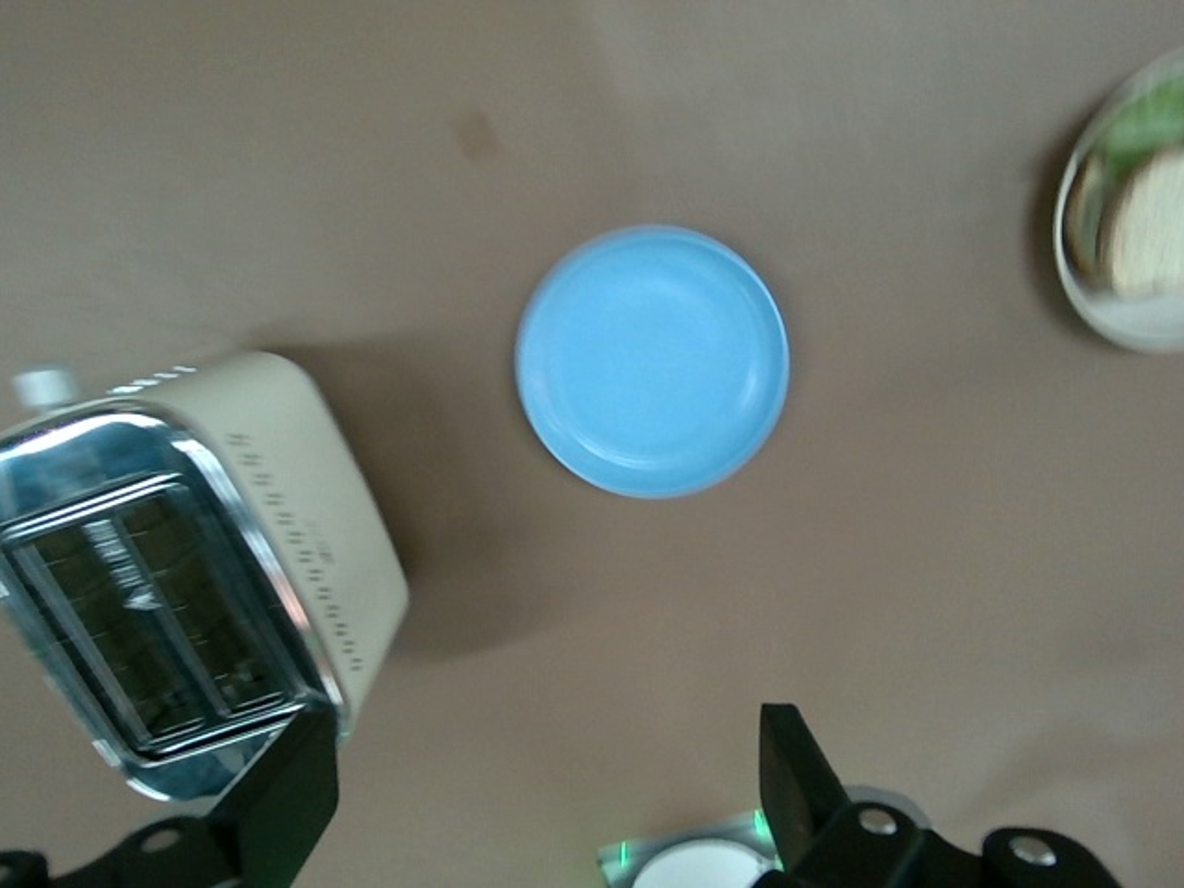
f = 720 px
Query: Which side should I shove the toaster from, left or right, so it slides out of the frame across the closer side edge?
Result: right
Query: If this picture were projected onto a screen, which side would the toaster be on for the audience in front: right or left?
Result: left
